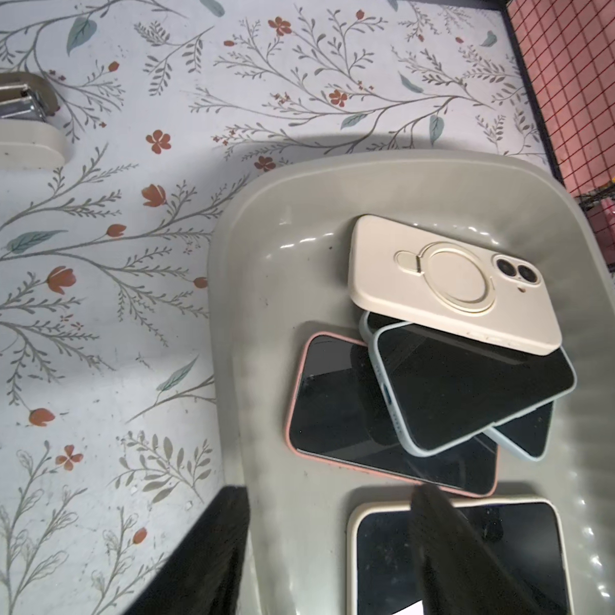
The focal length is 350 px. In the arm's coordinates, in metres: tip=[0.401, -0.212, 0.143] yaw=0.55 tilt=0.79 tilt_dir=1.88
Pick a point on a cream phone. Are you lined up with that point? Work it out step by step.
Cream phone: at (453, 285)
Going straight down, the gripper lands at: (276, 457)
Offset right in the image ~ 0.112 m
Offset up in the image ~ 0.102 m
Image right, in the arm's axes = (cos(yaw), sin(yaw)) = (cos(0.55), sin(0.55)) = (0.853, 0.523)
Image up, in the arm's axes = (-sin(yaw), cos(yaw)) = (-0.523, 0.853)
Move = offset right * image right + offset up * image up = 0.112 * (0.853, 0.523) + 0.102 * (-0.523, 0.853) = (0.042, 0.146) m
Target = tip + move = (0.401, -0.212) + (0.042, 0.146) = (0.443, -0.066) m
Distance to move = sqrt(0.042**2 + 0.146**2) = 0.152 m
Lined up (within 0.02 m)? 0.152 >= 0.02, so no
